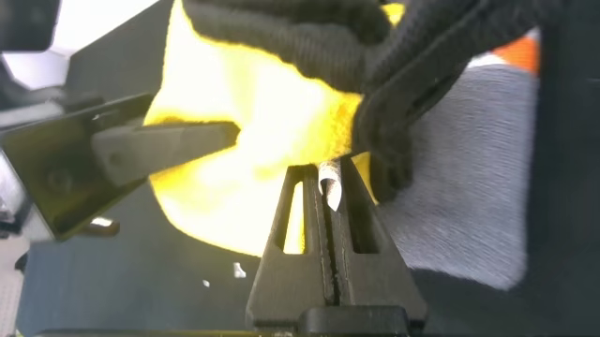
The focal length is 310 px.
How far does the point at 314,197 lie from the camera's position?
0.102 metres

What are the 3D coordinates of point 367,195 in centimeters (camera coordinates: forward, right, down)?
(10.2, 2.3, 0.8)

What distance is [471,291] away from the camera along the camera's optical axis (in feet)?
0.565

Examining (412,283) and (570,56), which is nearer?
(412,283)

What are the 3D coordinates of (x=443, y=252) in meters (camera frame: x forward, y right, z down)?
(0.179, 0.086, 0.048)

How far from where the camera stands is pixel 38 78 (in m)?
0.674

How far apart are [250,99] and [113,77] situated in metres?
0.518

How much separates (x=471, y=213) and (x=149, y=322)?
34.8 cm

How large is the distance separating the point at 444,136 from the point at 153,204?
34.6 cm

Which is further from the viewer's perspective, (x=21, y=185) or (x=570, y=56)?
(x=570, y=56)

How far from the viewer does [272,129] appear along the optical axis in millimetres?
130

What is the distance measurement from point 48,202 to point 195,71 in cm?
8.7

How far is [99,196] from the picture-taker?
0.155 metres

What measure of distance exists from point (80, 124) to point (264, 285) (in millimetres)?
135

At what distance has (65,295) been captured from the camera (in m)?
0.486

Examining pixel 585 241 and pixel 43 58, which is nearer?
pixel 585 241

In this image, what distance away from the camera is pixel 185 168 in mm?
168

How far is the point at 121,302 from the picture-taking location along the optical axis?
1.259 feet

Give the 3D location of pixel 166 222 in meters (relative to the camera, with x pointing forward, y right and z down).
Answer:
(0.361, -0.156, 0.060)

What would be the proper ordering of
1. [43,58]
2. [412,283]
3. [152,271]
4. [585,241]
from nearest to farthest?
[412,283], [585,241], [152,271], [43,58]

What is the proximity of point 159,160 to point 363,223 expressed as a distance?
0.356 ft

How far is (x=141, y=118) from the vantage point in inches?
7.23

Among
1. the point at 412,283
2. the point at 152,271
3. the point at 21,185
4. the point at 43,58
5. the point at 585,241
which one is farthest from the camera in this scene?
the point at 43,58
